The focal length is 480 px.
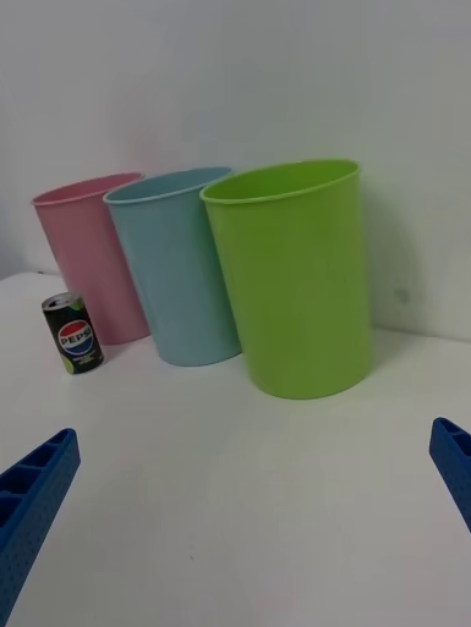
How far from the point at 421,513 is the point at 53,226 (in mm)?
563

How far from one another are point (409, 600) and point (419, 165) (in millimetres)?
395

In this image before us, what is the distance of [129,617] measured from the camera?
0.338m

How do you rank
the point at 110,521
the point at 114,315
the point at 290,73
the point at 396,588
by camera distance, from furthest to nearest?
the point at 114,315 → the point at 290,73 → the point at 110,521 → the point at 396,588

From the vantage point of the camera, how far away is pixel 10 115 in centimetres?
91.4

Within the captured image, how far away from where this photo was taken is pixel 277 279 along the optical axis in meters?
0.456

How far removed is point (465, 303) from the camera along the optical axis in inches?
20.85

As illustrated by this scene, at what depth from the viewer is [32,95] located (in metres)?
0.848

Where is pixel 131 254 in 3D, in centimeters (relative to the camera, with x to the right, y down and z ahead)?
(-12.2, -6.9, 57.0)

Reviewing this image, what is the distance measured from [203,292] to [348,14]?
33.2cm

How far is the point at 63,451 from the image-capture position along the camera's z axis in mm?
141

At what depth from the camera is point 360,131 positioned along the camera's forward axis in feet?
1.680

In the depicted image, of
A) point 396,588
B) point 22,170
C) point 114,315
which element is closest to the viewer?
point 396,588

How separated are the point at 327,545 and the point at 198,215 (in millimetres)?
348

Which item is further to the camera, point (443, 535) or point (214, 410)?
point (214, 410)

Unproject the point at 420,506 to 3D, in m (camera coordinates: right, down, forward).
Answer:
(0.141, 0.148, 0.365)

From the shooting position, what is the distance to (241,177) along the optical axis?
555 millimetres

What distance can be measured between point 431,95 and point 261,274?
24.0 cm

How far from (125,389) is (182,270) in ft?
0.558

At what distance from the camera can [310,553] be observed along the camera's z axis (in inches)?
13.83

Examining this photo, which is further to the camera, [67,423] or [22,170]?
[22,170]

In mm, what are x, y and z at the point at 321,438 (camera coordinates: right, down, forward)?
(81, 118, 456)

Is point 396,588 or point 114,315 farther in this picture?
point 114,315
